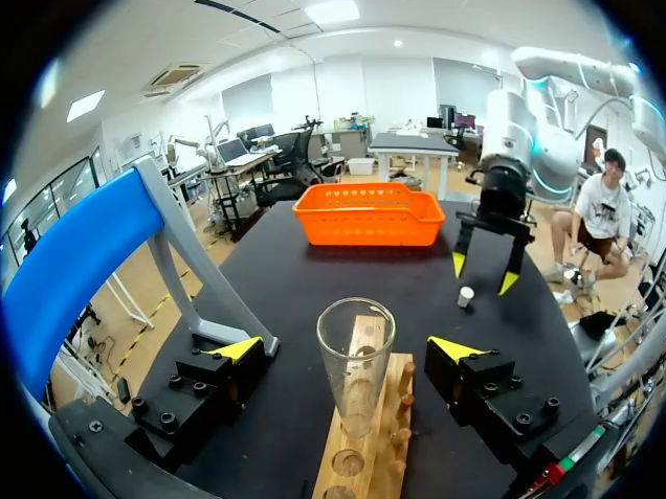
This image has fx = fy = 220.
Q: From this vantage point, how far off is point (333, 178), in metres?
A: 1.99
Q: Which sits closer to the camera, point (444, 110) or point (289, 388), in this frame?
A: point (289, 388)
Q: how far between point (444, 110) and point (333, 178)
Report lengths in metres.
A: 3.87
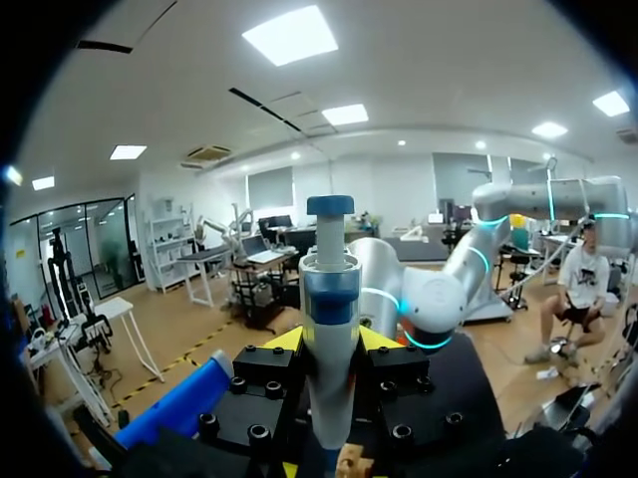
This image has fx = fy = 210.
Q: From this vantage point, how far off is point (240, 328), in metres?
A: 2.18
Q: Which sits closer to the camera, point (469, 113) or point (149, 212), in this frame?
A: point (469, 113)
Q: how far between point (486, 132) and point (243, 108)
Report lengths in metres.
A: 3.94
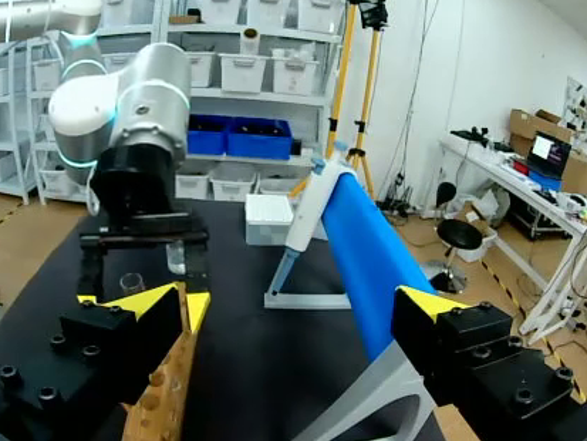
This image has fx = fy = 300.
Q: From this vantage point, how far off is point (425, 414), in metres?
A: 0.21
Q: Which sits closer to the camera, point (441, 57) or point (39, 161), in this frame?
A: point (39, 161)
Q: how far between point (425, 414) and point (265, 10)
Report lengths in metres.
A: 1.97
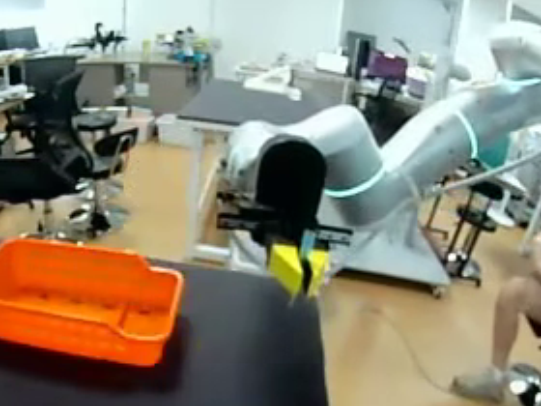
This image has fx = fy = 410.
Q: From this vantage point, how far off is point (313, 198), in metres?
A: 0.42
Q: Which sits closer to the camera, point (184, 358) or point (153, 12), in this frame?
A: point (184, 358)
Q: how far between point (292, 221) and point (393, 109)
Report lengths in metres.
A: 4.34
